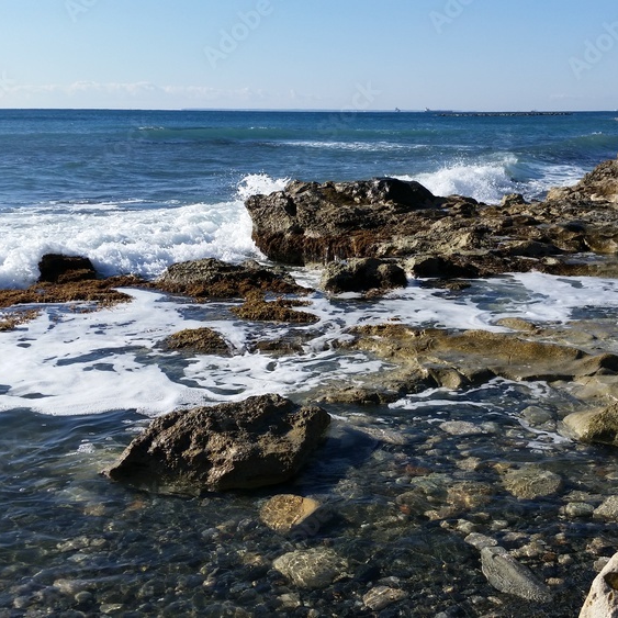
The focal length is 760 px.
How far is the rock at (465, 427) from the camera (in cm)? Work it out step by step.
Endpoints: (440, 428), (483, 428)
Actual span ≈ 35.3 cm
Span in pixels = 483 - 440 = 43 px
Depth = focal length · actual span / span in pixels = 760 · 35.3 / 43 = 623.9 cm
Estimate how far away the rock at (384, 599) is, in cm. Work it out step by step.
Endpoints: (363, 606), (401, 589)
Actual span ≈ 22.2 cm
Span in pixels = √((401 - 363)² + (606 - 589)²) = 42 px
Depth = focal length · actual span / span in pixels = 760 · 22.2 / 42 = 401.7 cm
